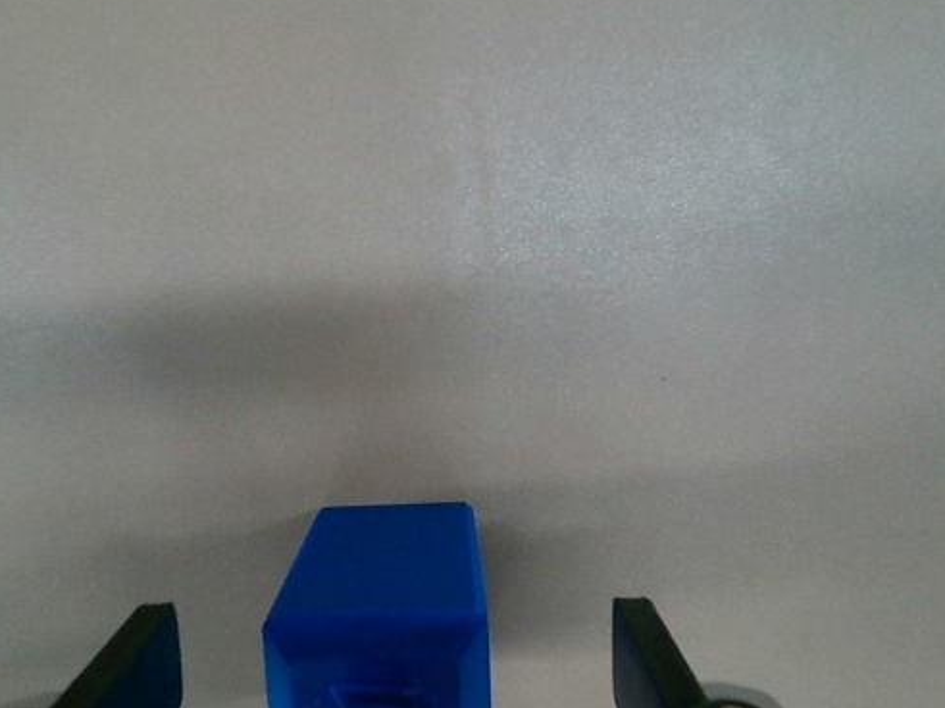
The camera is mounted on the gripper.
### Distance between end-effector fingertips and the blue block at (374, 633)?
0.011 metres.

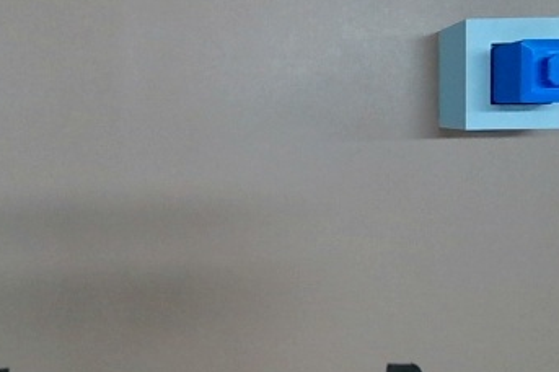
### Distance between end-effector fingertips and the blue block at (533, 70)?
0.378 metres.

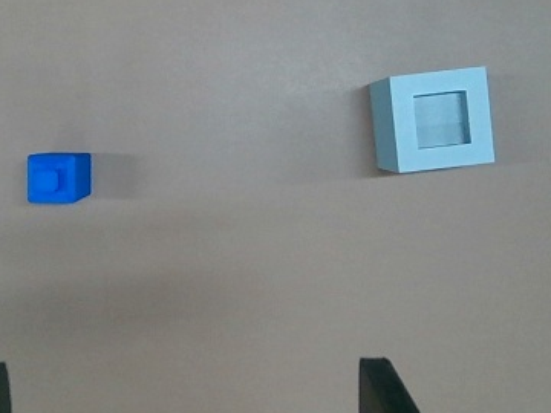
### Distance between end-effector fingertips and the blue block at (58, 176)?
0.427 metres.

